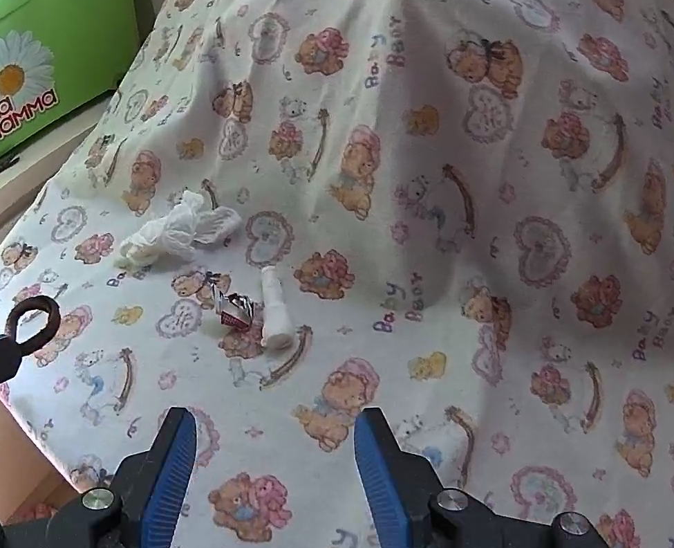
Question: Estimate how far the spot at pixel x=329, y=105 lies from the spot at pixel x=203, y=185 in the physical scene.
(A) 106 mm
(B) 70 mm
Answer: A

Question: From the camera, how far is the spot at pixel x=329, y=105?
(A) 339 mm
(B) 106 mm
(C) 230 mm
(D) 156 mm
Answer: C

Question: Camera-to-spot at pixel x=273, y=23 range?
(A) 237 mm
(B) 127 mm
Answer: A

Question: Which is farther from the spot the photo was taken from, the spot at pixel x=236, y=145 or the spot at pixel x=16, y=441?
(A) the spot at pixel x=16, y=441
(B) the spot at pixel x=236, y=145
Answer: A

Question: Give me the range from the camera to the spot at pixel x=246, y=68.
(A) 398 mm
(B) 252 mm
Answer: B

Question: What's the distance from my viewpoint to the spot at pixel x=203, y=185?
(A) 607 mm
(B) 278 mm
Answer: B

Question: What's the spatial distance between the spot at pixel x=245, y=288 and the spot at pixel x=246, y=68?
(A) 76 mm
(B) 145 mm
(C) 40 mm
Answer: B

